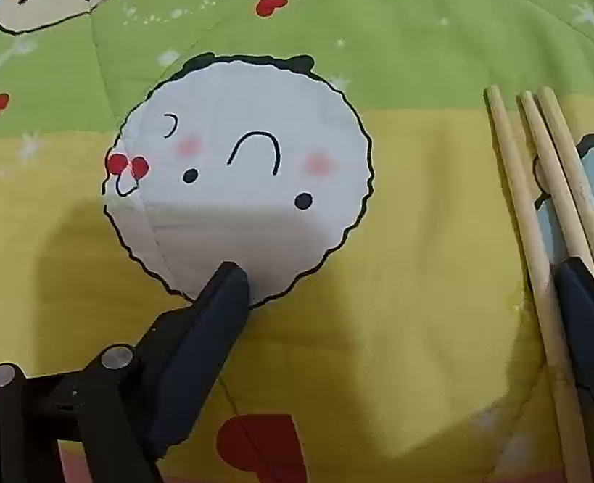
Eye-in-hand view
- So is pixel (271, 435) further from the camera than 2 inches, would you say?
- Yes
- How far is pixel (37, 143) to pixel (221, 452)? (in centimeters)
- Approximately 14.0 centimeters.
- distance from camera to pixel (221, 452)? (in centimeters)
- Its depth is about 10.6 centimeters.
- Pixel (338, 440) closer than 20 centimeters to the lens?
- Yes
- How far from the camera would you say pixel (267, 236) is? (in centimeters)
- It's 12.9 centimeters away.
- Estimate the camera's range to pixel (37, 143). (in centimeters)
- Pixel (37, 143) sits about 16.5 centimeters away.
